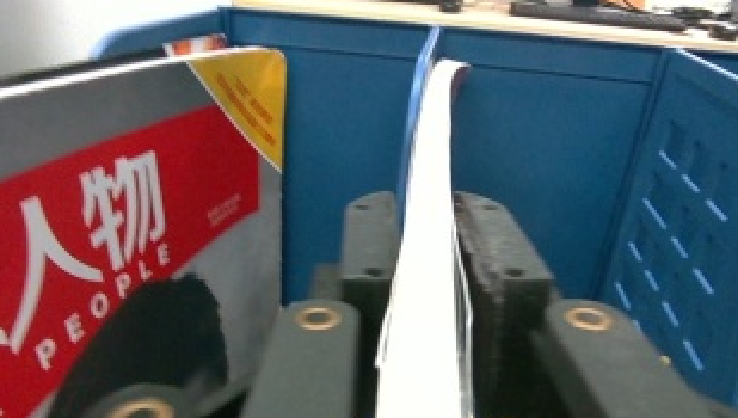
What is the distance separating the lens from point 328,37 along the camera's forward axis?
0.195 metres

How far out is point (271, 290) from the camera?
236mm

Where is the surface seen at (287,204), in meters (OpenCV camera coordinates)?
(-0.035, -0.002, 0.227)

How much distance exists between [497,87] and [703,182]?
0.252 feet

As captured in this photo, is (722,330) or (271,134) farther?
(271,134)

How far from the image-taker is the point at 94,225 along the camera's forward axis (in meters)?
0.129

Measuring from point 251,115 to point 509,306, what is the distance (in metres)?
0.146

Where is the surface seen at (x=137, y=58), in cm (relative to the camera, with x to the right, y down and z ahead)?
(-6.5, -4.2, 14.6)

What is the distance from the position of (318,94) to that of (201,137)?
5.3 centimetres

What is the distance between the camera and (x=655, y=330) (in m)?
0.163

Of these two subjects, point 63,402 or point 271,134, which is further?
point 271,134

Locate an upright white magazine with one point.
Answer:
(433,156)

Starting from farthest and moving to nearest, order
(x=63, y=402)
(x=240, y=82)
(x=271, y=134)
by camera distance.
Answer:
(x=271, y=134) → (x=240, y=82) → (x=63, y=402)

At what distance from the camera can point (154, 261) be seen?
0.506 feet

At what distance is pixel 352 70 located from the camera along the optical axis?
19.8 cm

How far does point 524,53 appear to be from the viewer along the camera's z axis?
0.612 ft

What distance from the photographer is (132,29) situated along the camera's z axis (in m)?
0.145
